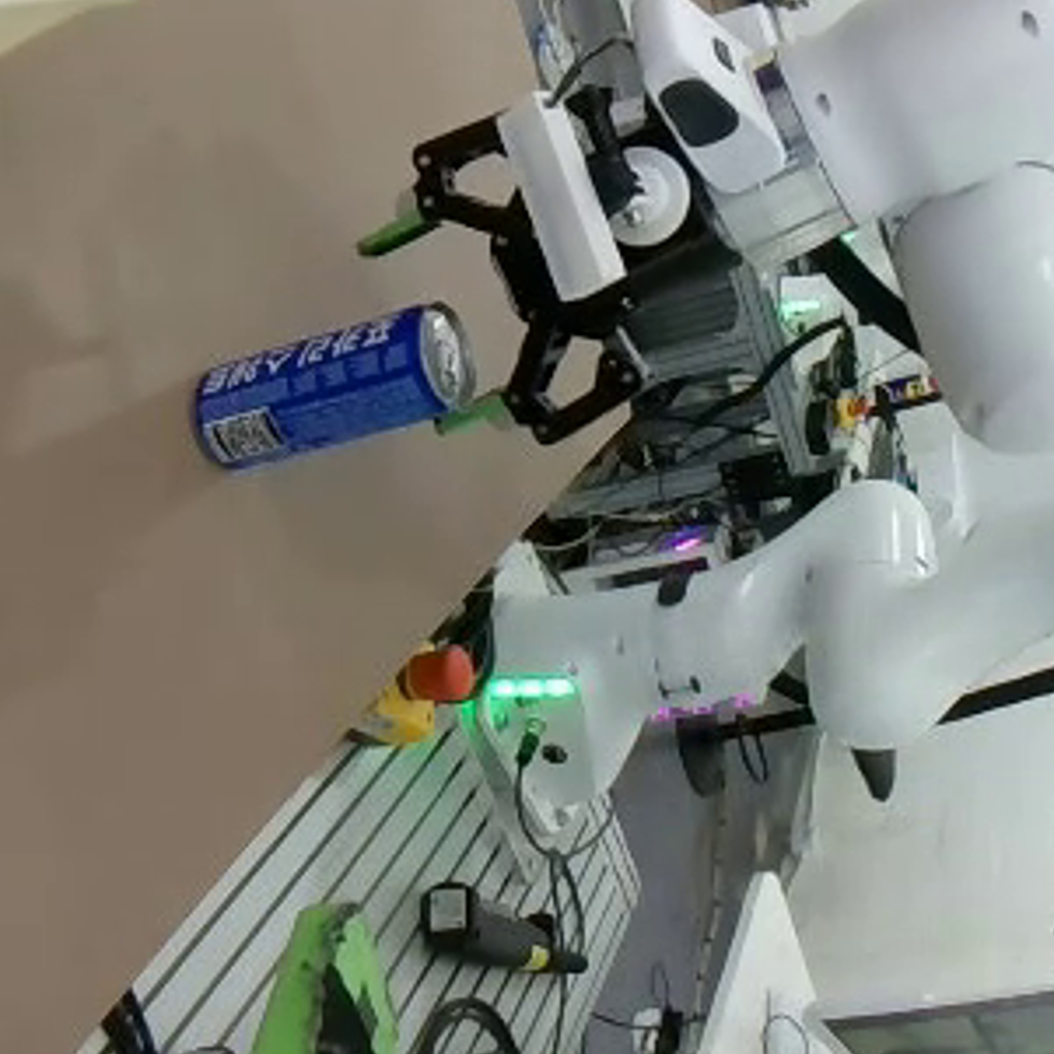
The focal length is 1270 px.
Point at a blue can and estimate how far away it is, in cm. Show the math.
Pixel: (397, 369)
Edges: (318, 336), (345, 438)
Apparent size = √((345 - 318)² + (438 - 336)²) = 106 px
Physical size ≈ 4.8 cm
Distance from the camera = focal length · physical size / apparent size = 1270 · 4.8 / 106 = 57.5 cm
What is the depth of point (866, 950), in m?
3.721
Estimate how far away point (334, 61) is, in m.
0.759
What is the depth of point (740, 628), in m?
1.029
